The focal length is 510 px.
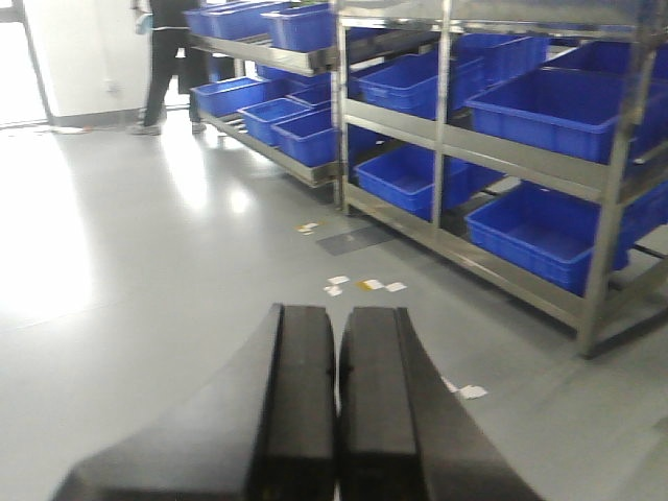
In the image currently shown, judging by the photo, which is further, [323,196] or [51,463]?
[323,196]

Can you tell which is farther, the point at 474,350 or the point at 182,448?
the point at 474,350

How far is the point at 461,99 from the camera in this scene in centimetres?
191.8

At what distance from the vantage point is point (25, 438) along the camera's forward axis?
1.266 metres

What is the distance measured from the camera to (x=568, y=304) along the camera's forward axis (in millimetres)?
1520

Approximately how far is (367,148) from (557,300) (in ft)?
3.776

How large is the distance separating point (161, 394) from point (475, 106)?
1.236 m

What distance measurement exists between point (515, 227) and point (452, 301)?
363mm

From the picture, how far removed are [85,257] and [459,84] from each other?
64.05 inches

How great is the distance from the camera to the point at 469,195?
2151 mm

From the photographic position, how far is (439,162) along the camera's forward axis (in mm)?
1813

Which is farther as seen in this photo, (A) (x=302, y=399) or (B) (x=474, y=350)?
(B) (x=474, y=350)

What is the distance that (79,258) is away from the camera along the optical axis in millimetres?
2131

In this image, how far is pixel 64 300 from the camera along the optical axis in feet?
6.028

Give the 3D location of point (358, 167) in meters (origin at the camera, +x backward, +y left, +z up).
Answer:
(-2.227, -0.155, 0.253)

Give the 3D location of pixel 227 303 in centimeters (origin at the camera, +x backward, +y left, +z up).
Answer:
(-181.7, 33.3, -26.8)

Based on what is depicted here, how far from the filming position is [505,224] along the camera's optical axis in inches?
73.34

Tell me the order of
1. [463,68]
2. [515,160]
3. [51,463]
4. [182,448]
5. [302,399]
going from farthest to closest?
[463,68], [515,160], [51,463], [302,399], [182,448]

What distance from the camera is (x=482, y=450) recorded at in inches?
2.94

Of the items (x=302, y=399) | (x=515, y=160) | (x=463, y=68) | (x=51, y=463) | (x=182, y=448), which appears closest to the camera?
(x=182, y=448)

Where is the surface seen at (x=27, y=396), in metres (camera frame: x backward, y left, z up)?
(-1.400, 0.786, -0.453)

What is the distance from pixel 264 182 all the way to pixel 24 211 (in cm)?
122.6

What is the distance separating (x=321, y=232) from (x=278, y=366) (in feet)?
7.425
